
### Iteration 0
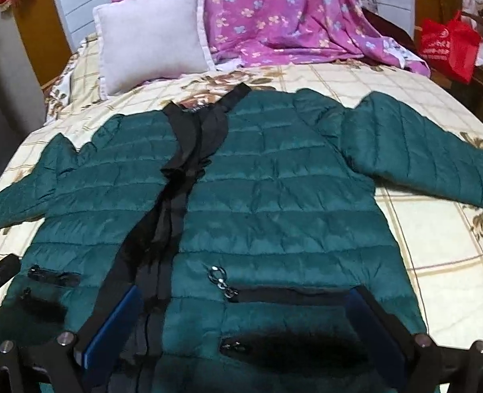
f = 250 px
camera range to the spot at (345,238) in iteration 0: 0.219 m
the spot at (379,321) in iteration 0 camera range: 0.074 m

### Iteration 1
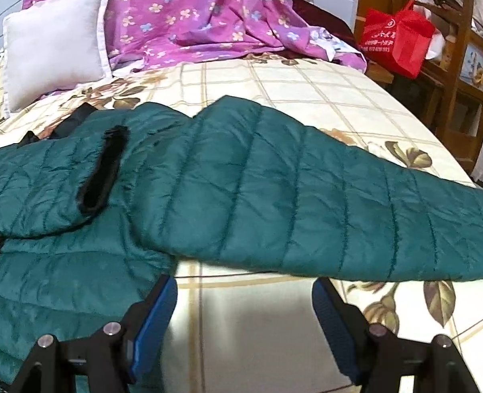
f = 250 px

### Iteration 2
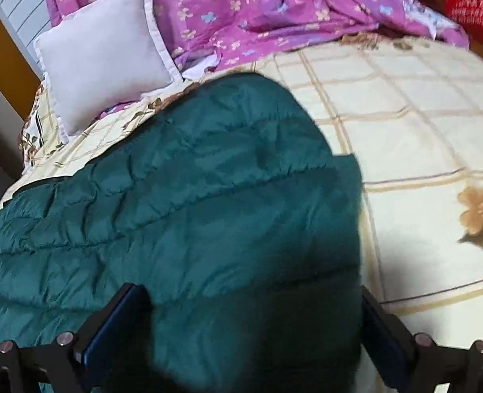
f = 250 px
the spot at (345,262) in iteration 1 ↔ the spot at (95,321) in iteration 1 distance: 0.190 m
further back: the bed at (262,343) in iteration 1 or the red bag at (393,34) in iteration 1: the red bag
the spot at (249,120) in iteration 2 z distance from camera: 0.144 m
